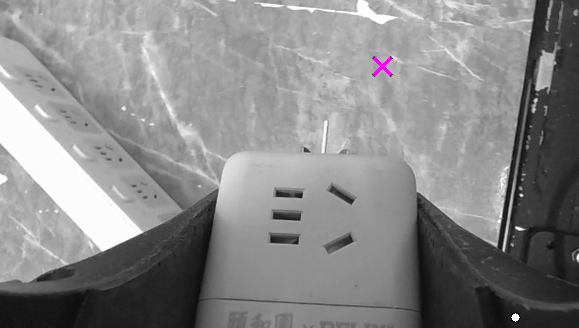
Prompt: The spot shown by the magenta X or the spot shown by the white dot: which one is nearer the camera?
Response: spot shown by the white dot

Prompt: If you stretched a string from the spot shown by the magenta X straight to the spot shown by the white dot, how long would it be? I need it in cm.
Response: 29.2

